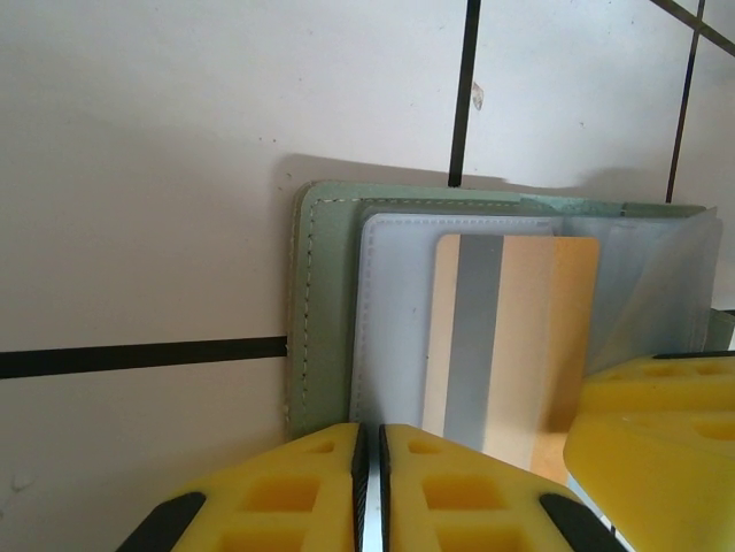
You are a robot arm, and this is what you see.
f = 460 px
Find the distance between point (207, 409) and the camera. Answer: About 8.1 centimeters from the camera.
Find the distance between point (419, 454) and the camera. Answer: About 7.5 centimeters from the camera.
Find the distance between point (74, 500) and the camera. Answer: About 7.2 centimeters from the camera.
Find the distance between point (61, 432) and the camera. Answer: About 6.9 centimeters from the camera.
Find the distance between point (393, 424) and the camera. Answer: About 8.7 centimeters from the camera.
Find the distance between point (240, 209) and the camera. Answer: About 7.9 centimeters from the camera.
